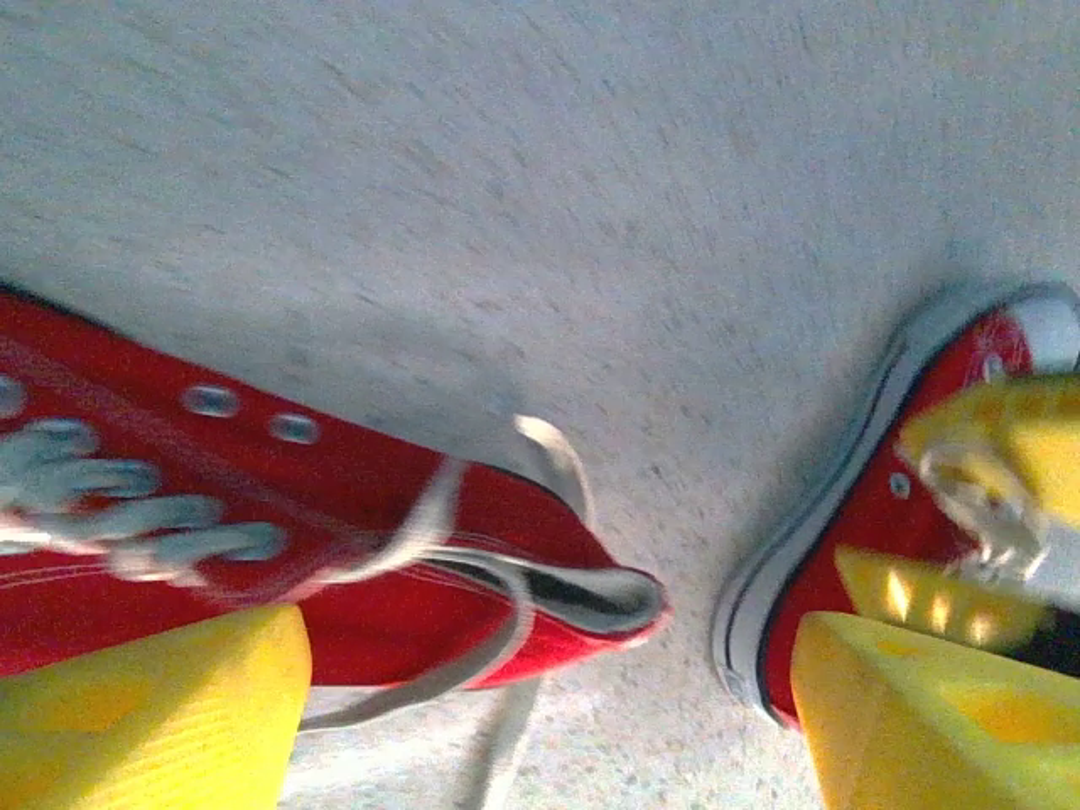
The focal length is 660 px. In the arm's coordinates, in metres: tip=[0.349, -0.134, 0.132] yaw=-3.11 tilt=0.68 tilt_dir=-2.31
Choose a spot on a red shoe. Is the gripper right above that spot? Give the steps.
Red shoe: pixel (976, 333)
Going straight down, the gripper lands at: (417, 557)
Offset right in the image ≈ 0.263 m
Offset up in the image ≈ 0.065 m
Image right, in the arm's axes = (cos(yaw), sin(yaw)) = (cos(-3.11), sin(-3.11)) = (-1.000, -0.032)
Image up, in the arm's axes = (-sin(yaw), cos(yaw)) = (0.032, -1.000)
Move = offset right × image right + offset up × image up = 0.263 × (-1.000, -0.032) + 0.065 × (0.032, -1.000) = (-0.261, -0.073) m
New position = tip + move = (0.349, -0.134) + (-0.261, -0.073) = (0.088, -0.207) m
Distance to move = √((-0.261)² + (-0.073)²) = 0.271 m
Lined up (within 0.02 m)? 0.271 ≥ 0.02, so no
